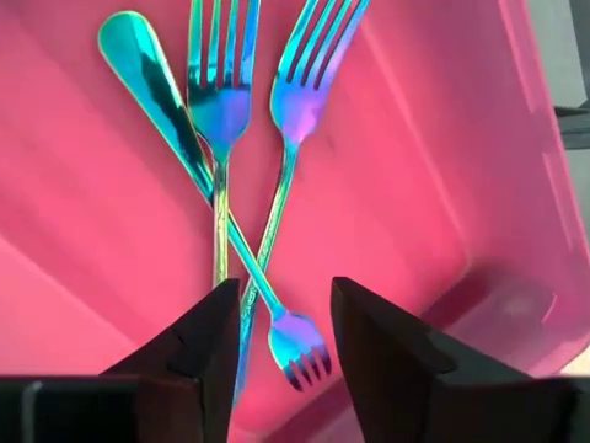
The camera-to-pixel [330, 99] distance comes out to 17.3 cm.
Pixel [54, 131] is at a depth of 13.7 cm.
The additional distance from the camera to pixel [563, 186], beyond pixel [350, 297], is 6.3 cm.
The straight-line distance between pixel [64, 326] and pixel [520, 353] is 21.8 cm.
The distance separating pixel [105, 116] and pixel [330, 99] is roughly 9.2 cm.
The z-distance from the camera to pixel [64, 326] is 16.3 cm.
